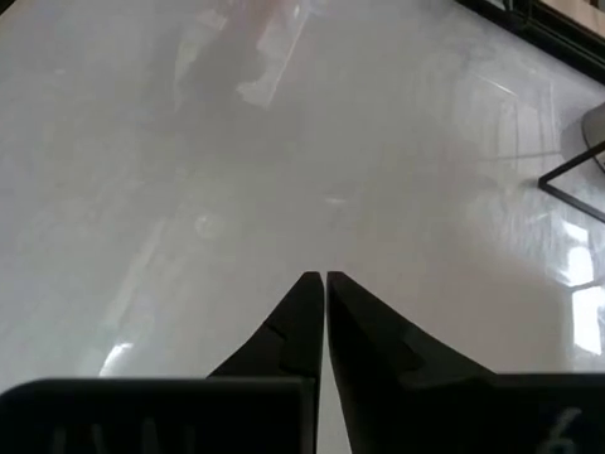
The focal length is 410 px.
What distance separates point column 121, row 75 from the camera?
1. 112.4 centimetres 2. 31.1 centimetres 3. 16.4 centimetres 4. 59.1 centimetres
2
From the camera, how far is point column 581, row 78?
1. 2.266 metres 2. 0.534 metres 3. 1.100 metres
2
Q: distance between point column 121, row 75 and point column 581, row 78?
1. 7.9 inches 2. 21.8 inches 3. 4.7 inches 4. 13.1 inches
2
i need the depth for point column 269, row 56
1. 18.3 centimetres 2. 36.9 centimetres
2
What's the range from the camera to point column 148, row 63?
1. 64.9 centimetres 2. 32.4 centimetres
2
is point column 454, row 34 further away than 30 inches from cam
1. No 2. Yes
1
